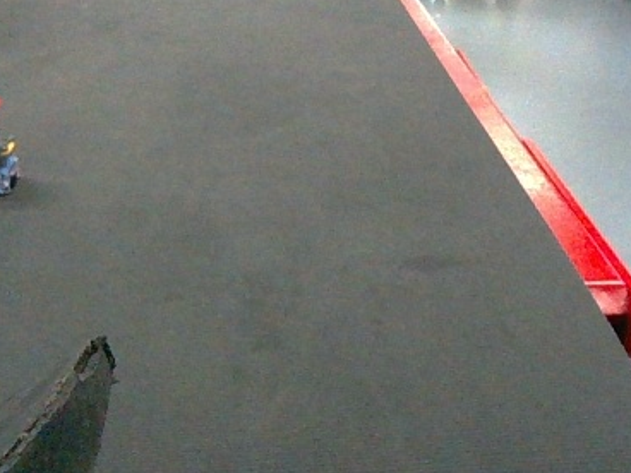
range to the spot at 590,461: 0.36 m.
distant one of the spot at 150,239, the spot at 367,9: The spot at 367,9.
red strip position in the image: 568,230
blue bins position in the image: No blue bins visible.
